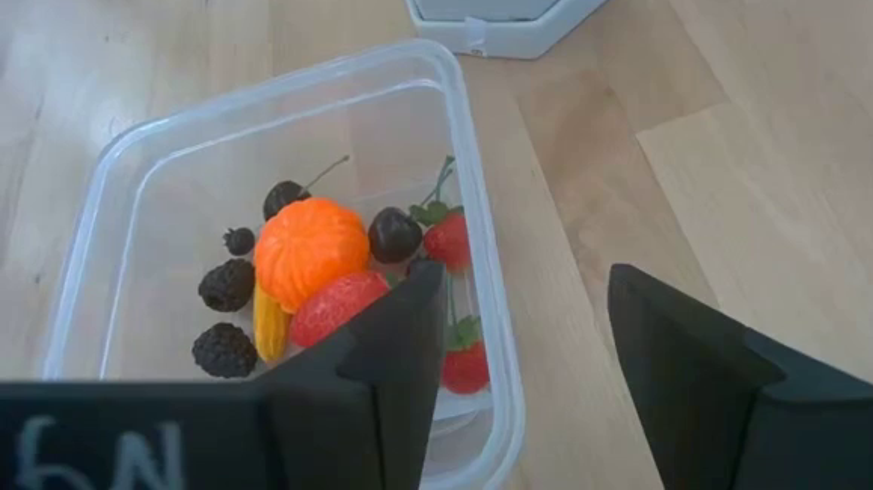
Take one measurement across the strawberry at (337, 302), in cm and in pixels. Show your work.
Actual span: about 4.0 cm
Endpoints: (291, 337), (377, 273)
Span in the image = sqrt((377 - 291)^2 + (337 - 273)^2) = 107 px
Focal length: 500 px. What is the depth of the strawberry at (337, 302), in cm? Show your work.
Distance from the camera = focal length * actual span / span in the image = 500 * 4.0 / 107 = 18.7 cm
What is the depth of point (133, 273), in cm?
21.3
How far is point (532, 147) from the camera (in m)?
0.243
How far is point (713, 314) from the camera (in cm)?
8.2
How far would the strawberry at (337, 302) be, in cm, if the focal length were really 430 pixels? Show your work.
Distance from the camera = focal length * actual span / span in the image = 430 * 4.0 / 107 = 16.1 cm
